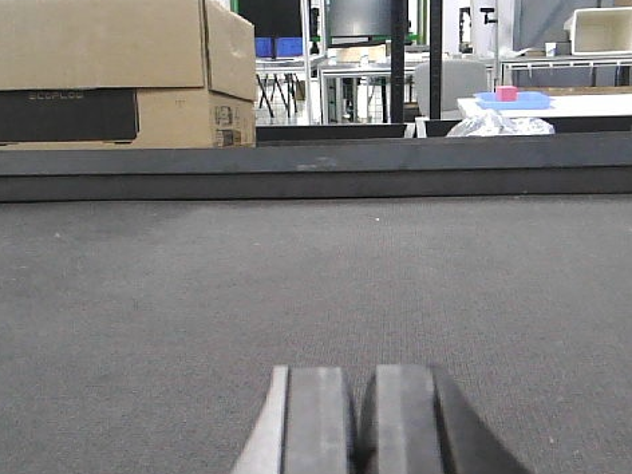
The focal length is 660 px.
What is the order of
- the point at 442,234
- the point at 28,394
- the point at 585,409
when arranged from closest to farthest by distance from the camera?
1. the point at 585,409
2. the point at 28,394
3. the point at 442,234

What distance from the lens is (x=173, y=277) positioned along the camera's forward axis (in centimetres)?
66.3

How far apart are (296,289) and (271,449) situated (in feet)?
1.714

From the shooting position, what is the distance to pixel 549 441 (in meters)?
0.372

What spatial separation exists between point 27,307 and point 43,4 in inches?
20.86

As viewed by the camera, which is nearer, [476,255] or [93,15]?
[476,255]

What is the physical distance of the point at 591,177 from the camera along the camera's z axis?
2.866ft

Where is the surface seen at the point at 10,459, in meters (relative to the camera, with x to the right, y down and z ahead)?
(-0.172, 0.126, 0.388)

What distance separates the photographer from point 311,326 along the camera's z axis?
536 mm

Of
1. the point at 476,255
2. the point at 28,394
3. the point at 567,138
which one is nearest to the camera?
the point at 28,394

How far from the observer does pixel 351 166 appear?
3.003 feet

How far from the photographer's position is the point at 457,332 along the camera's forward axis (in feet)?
1.654

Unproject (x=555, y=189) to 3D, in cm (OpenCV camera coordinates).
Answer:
(32.5, -6.5, 88.4)

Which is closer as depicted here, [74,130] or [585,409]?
[585,409]

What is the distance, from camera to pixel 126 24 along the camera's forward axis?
93.6 centimetres

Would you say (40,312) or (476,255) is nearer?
(40,312)

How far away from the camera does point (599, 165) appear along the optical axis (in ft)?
2.838

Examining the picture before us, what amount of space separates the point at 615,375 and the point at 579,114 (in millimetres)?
1560

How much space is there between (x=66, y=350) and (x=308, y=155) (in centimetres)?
48.1

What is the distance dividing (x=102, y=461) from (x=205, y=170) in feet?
1.996

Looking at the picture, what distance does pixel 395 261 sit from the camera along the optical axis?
2.190 feet

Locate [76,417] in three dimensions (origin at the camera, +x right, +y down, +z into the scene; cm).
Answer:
(-14.9, 11.3, 42.8)

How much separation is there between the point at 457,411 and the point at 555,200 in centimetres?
81.4
